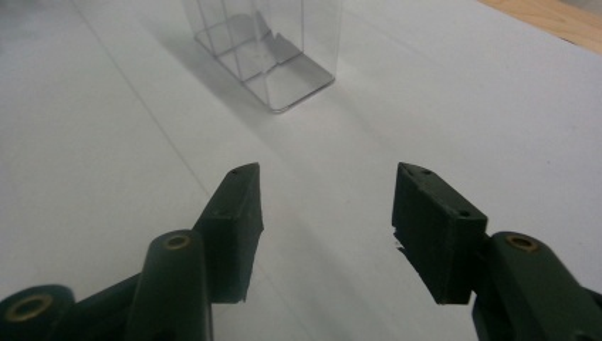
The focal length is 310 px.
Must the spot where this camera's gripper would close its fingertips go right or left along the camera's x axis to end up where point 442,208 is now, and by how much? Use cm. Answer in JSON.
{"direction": "right", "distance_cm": 2.6}

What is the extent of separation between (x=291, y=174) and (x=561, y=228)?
150 millimetres

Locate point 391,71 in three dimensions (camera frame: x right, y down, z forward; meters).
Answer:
(0.071, -0.077, 0.238)

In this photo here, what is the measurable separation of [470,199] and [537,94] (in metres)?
0.112

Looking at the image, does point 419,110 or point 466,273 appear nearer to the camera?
point 466,273

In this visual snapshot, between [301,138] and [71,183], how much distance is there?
146 mm

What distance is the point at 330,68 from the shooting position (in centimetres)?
23.5

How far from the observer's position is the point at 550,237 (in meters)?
0.161

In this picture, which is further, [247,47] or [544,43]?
[544,43]

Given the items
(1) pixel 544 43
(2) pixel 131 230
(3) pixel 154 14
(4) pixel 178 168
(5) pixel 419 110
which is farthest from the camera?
(3) pixel 154 14

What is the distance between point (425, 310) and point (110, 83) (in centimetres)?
26.6

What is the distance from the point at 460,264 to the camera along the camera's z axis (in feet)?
0.240

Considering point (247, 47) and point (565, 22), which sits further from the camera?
point (565, 22)

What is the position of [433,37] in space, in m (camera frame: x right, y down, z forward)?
(0.114, -0.114, 0.260)

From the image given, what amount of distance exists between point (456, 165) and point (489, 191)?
0.023 m

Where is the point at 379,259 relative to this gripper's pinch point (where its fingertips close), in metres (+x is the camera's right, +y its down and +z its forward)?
(0.032, 0.037, 0.046)

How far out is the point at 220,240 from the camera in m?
0.074

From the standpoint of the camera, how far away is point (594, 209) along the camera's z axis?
0.170 m

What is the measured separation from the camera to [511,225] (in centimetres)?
16.6

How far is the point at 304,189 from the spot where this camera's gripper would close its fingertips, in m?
0.070

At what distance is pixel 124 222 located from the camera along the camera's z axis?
0.174m

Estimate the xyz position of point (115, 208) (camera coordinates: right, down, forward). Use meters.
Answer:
(-0.107, 0.022, 0.179)

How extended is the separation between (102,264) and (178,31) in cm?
20.9

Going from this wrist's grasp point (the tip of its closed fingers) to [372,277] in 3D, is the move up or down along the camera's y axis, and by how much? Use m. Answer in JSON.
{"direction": "down", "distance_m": 0.045}

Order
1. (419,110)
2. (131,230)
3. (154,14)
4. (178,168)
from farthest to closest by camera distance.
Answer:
(154,14), (419,110), (178,168), (131,230)

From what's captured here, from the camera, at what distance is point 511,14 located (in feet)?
0.993

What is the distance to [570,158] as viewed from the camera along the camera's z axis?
0.189 m
